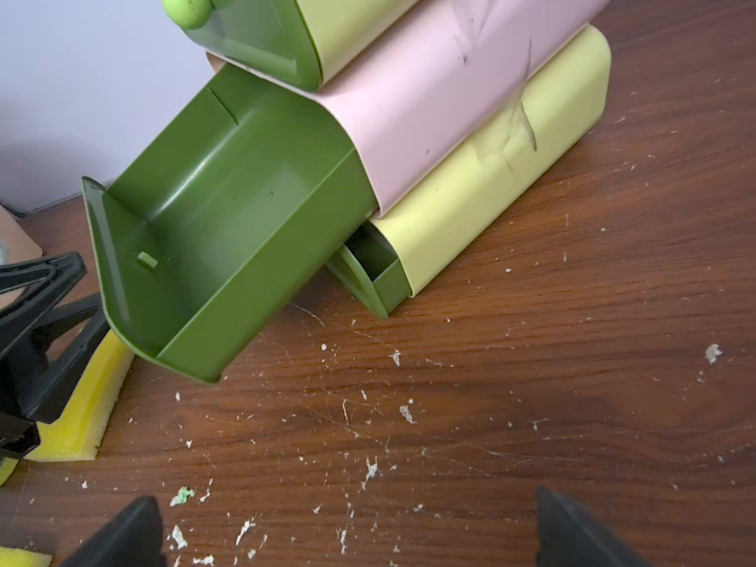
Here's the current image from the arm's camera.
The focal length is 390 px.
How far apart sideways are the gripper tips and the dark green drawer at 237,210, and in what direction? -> Probably 7 cm left.
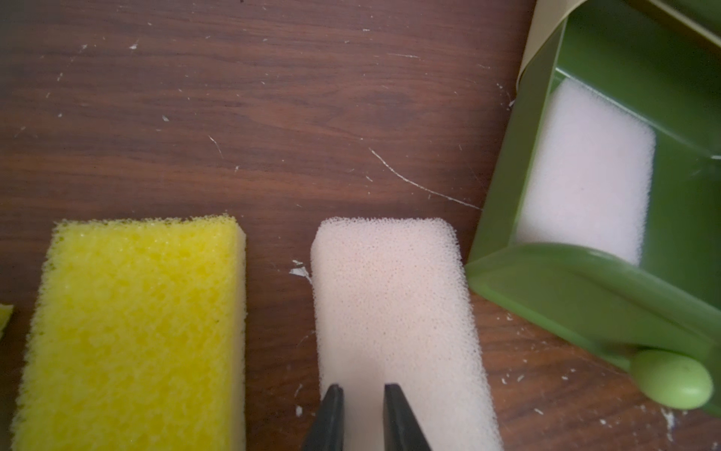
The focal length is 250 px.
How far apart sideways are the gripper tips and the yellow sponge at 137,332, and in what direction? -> Probably 9 cm left.
